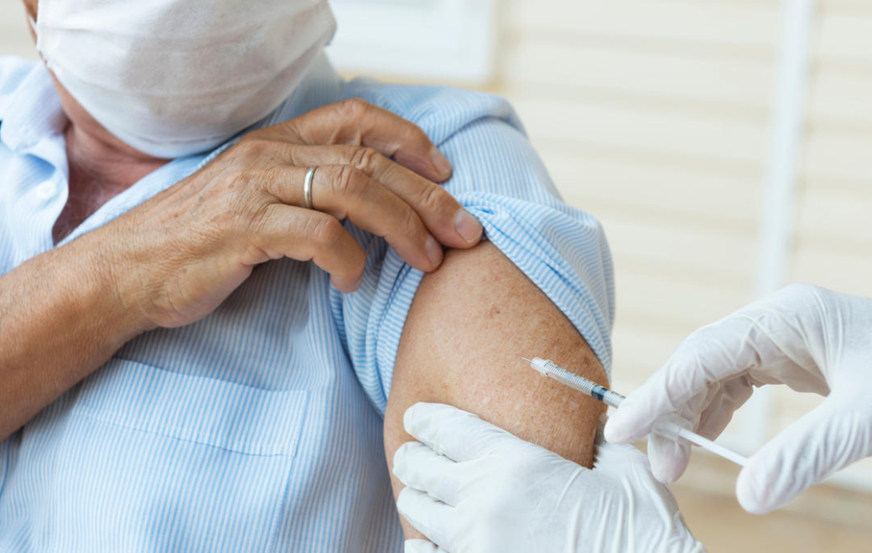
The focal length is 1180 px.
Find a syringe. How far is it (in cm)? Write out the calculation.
Location: (617, 400)
Edge pixels: (521, 357), (746, 463)
Span in the image = √((746 - 521)² + (463 - 357)²) = 249 px
Actual span ≈ 11.8 cm
Depth = focal length · actual span / span in the image = 1180 · 11.8 / 249 = 55.9 cm
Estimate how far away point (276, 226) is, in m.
0.60
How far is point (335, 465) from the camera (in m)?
0.62
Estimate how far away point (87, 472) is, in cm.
61.4
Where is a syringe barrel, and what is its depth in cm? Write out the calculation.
Location: (583, 384)
Edge pixels: (543, 365), (620, 402)
Span in the image = √((620 - 543)² + (402 - 365)²) = 85 px
Actual span ≈ 4.1 cm
Depth = focal length · actual span / span in the image = 1180 · 4.1 / 85 = 56.9 cm
